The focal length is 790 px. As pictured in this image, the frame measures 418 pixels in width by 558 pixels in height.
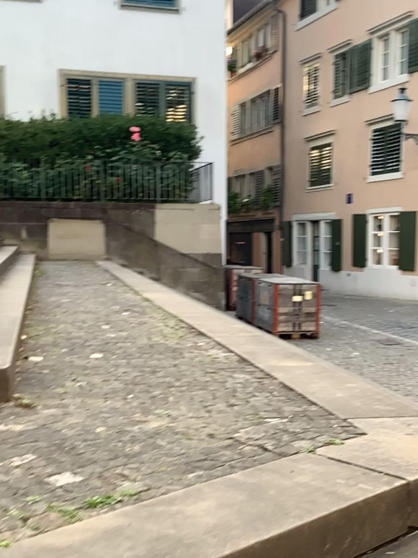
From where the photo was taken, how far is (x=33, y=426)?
260 centimetres

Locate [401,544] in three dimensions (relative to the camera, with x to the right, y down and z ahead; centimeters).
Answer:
(50, 69, 204)

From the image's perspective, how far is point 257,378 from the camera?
338 cm

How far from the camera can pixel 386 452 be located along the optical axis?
7.62 feet

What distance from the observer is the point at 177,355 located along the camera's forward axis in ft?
12.7

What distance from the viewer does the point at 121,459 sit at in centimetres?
228

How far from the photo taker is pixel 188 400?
9.72 feet

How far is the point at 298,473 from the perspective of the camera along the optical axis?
210 cm

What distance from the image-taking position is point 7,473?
2.13 metres

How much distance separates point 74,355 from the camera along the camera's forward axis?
3.80 m
